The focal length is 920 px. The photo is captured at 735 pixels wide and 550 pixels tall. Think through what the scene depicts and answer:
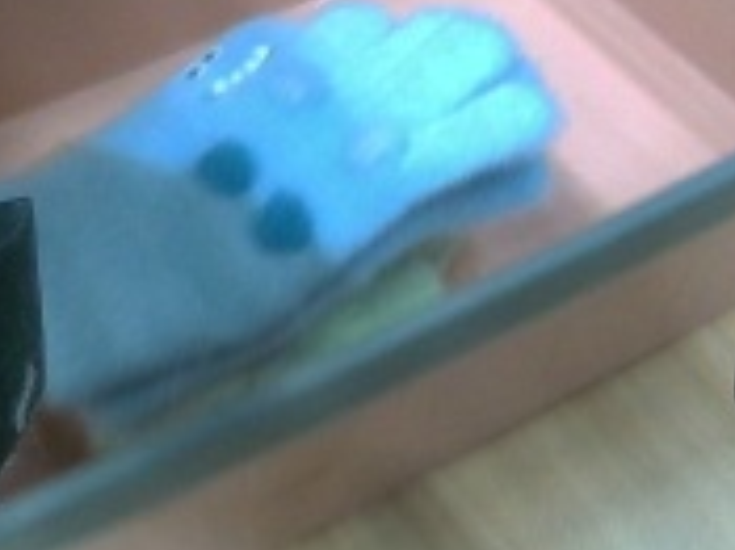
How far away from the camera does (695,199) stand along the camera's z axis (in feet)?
0.54

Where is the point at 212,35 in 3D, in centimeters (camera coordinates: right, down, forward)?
(-5.5, -8.5, 31.7)

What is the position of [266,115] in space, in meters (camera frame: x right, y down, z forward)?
(-0.023, -0.037, 0.206)

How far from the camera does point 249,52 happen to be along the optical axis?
21.8 centimetres

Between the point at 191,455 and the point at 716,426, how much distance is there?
146mm

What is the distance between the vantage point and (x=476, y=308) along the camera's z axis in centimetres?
15.4

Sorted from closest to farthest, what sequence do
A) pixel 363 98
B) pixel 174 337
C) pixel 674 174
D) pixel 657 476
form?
pixel 174 337, pixel 363 98, pixel 657 476, pixel 674 174

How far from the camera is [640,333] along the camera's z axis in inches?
8.86

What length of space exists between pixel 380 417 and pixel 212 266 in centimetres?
4.6

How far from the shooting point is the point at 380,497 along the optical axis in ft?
0.74

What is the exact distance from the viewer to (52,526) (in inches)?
5.40

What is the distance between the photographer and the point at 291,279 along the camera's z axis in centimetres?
18.6

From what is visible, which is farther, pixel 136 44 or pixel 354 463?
pixel 136 44

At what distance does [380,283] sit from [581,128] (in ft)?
0.40

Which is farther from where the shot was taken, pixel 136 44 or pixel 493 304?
pixel 136 44

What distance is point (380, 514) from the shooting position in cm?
22.4

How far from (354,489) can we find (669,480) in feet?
0.25

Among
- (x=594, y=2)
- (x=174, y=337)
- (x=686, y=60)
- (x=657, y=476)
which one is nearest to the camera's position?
(x=174, y=337)

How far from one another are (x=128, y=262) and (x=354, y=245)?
0.156 feet

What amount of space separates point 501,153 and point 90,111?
0.540 ft

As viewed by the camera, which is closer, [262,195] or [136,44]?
[262,195]

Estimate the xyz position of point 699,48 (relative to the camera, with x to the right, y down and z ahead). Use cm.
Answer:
(10.5, -7.3, 29.4)

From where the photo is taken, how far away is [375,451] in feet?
0.64
